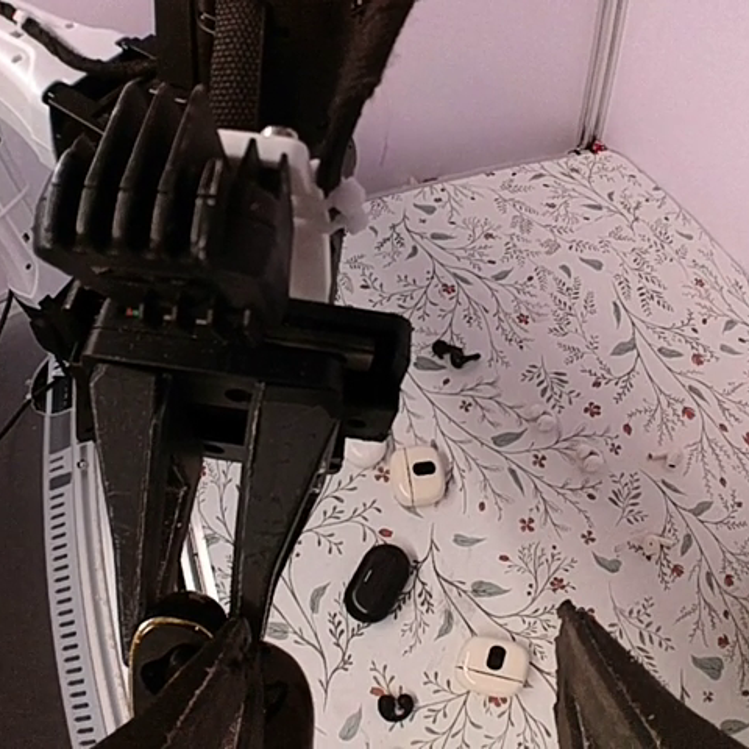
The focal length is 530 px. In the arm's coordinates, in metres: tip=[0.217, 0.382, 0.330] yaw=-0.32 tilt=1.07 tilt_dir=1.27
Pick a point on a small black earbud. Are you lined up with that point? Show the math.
Small black earbud: pixel (395, 709)
Where the gripper would land if lowered vertically: (420, 691)
Offset right in the picture: about -0.019 m
Offset up in the picture: about -0.014 m
Picture right, in the arm's axes = (cos(yaw), sin(yaw)) = (cos(-0.32), sin(-0.32)) = (0.949, -0.315)
Picture up, in the arm's axes = (-sin(yaw), cos(yaw)) = (0.315, 0.949)
Move = offset right * picture right + offset up * picture up = -0.019 * (0.949, -0.315) + (-0.014) * (0.315, 0.949) = (-0.022, -0.007) m
New position = tip + move = (0.217, 0.382) + (-0.022, -0.007) = (0.195, 0.375) m
Distance to move = sqrt((-0.022)^2 + (-0.007)^2) = 0.023 m
Lined up (within 0.02 m)? 0.023 >= 0.02, so no
